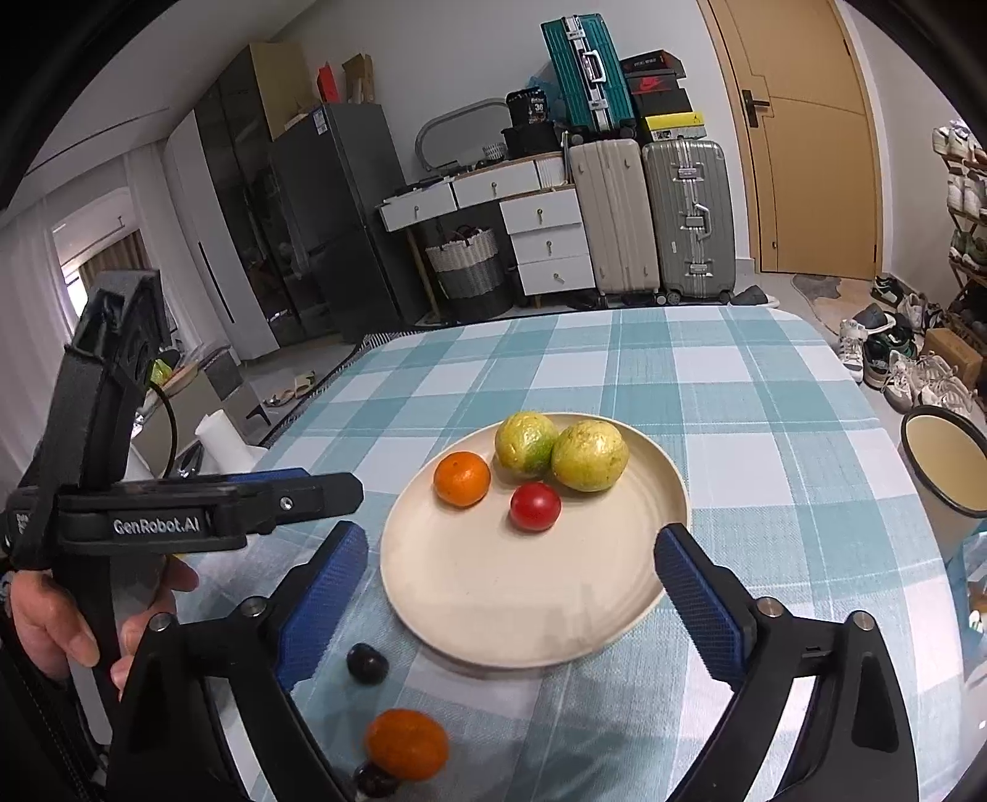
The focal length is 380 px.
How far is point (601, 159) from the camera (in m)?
1.212
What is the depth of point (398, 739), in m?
0.122
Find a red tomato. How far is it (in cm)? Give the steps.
Pixel: (536, 505)
Endpoints: (510, 507), (561, 507)
Size in the image = 561 − 510 = 51 px
Actual size ≈ 3.2 cm
Depth = focal length × actual size ÷ size in the image = 380 × 3.2 ÷ 51 = 23.8 cm
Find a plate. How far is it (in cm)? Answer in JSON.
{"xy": [498, 597], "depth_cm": 20.9}
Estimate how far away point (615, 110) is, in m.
1.095
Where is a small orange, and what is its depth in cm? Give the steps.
Pixel: (461, 480)
Endpoints: (435, 470), (488, 487)
Size in the image = √((488 − 435)² + (487 − 470)²) = 56 px
Actual size ≈ 4.0 cm
Depth = focal length × actual size ÷ size in the image = 380 × 4.0 ÷ 56 = 27.1 cm
